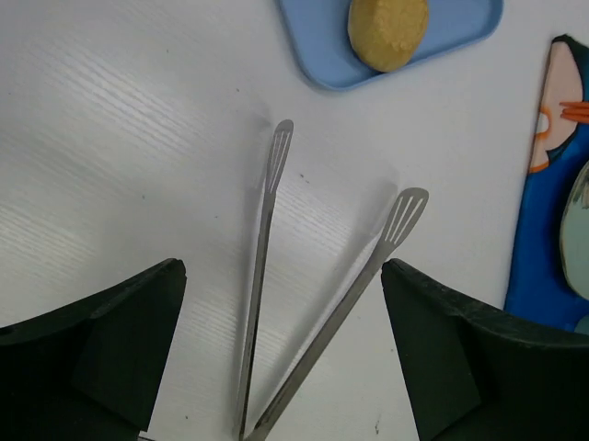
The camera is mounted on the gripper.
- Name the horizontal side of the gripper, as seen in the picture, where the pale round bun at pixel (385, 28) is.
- right
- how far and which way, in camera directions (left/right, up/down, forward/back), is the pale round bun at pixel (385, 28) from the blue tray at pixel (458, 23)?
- 8.5 cm left, 4.3 cm down, 7.0 cm back
